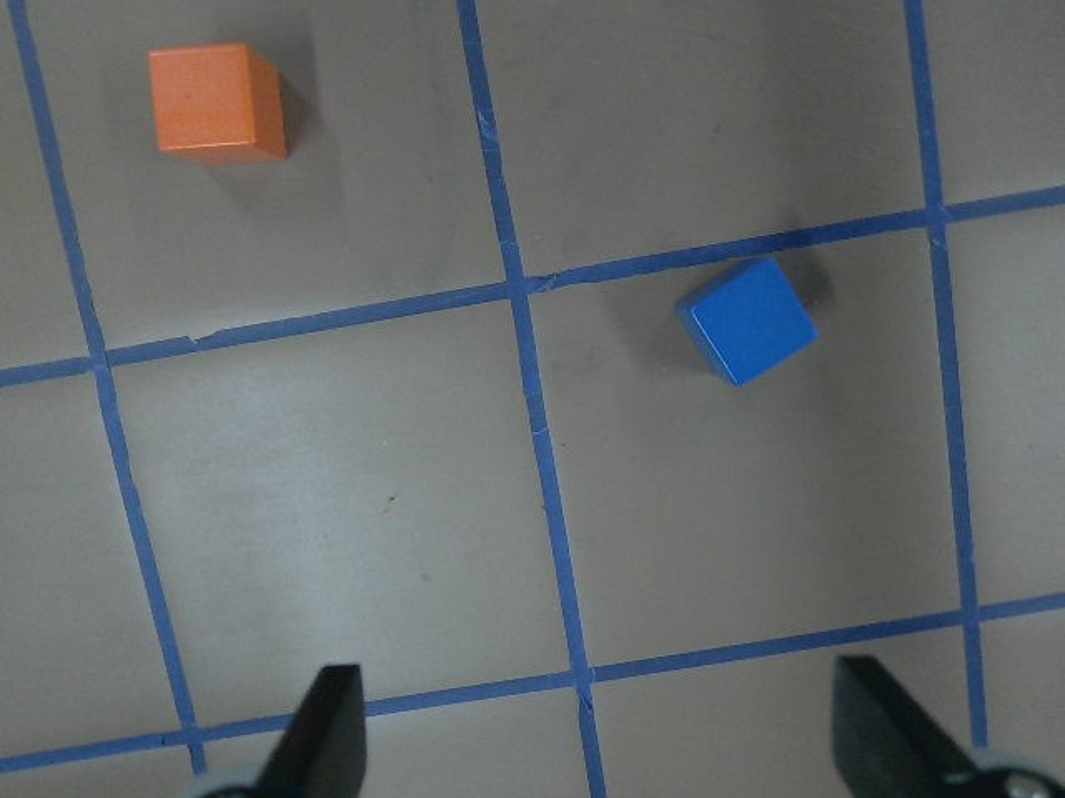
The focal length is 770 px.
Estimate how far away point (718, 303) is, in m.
0.391
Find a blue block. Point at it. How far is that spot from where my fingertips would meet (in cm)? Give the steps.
Where the fingertips would meet: at (592, 677), depth ≈ 16.0 cm
Blue block: at (744, 320), depth ≈ 39.1 cm
Ahead = object depth - fingertip depth = 39.1 - 16.0 = 23.1 cm
Right of the fingertips ≈ 9.4 cm
Down from the fingertips ≈ -9.8 cm
Straight-line distance = √(ahead² + right² + down²) = √(23.1² + 9.4² + (-9.8)²) = 26.8 cm
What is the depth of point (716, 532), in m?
0.460
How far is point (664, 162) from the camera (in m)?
0.429
